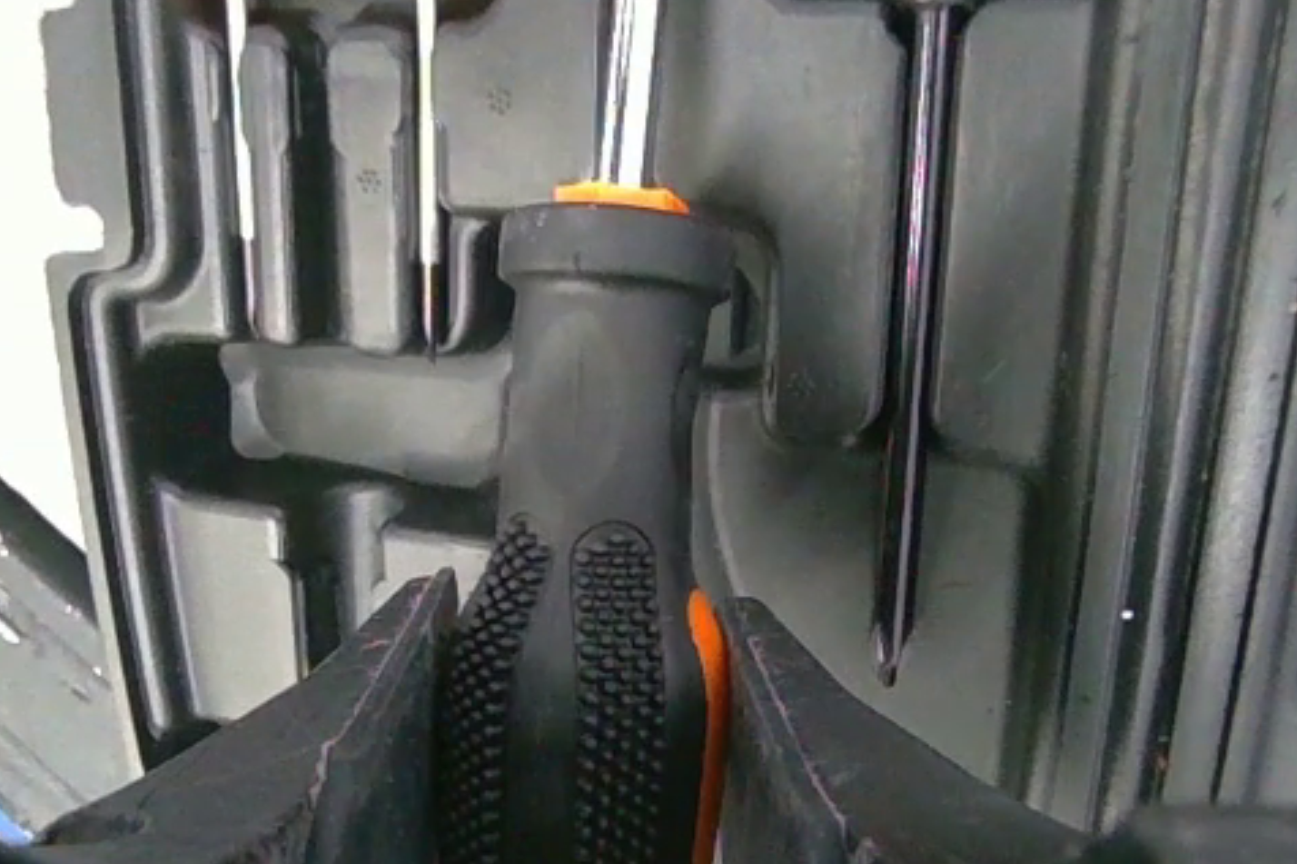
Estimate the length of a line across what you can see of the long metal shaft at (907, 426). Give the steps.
True size ≈ 8.1 cm
Opposite edges: (889, 682), (937, 5)
Size in the image = √((937 - 889)² + (682 - 5)²) = 679 px
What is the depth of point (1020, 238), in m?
0.129
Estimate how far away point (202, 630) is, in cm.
18.8
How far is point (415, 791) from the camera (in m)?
0.125
